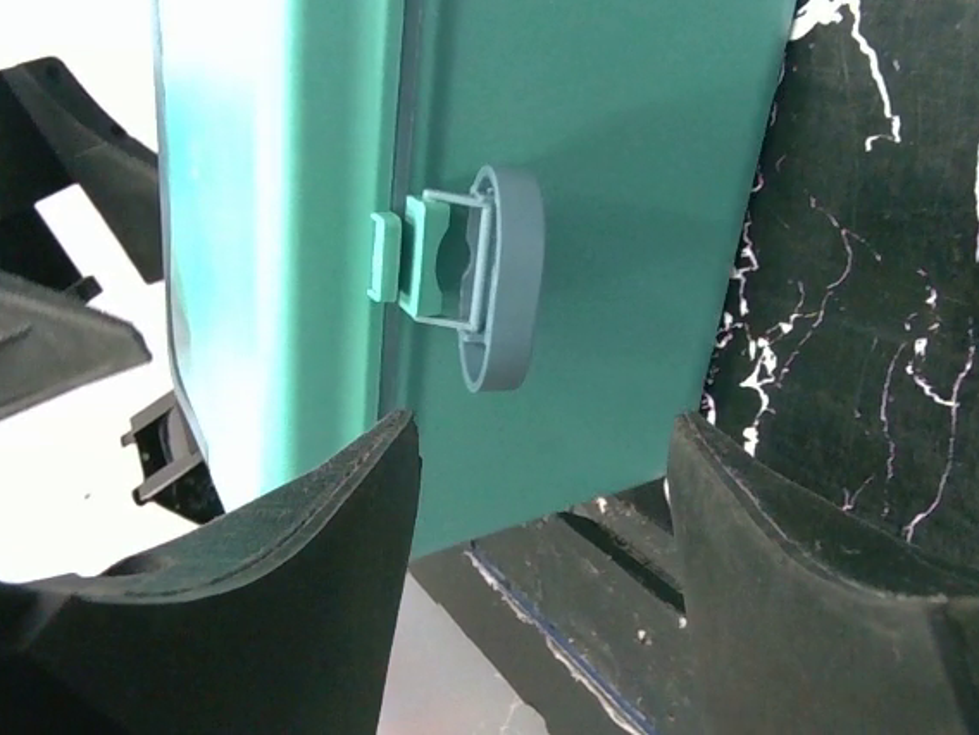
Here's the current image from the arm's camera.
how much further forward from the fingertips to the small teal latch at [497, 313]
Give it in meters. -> 0.025 meters
